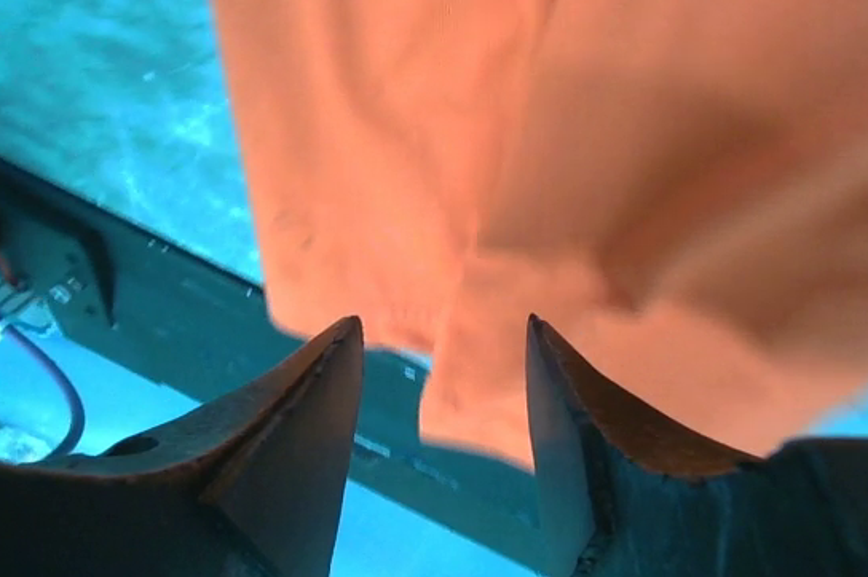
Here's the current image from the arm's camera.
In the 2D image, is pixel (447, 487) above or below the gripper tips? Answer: Below.
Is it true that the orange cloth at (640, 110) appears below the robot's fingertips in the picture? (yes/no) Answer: No.
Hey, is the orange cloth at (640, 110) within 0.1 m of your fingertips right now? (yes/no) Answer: Yes.
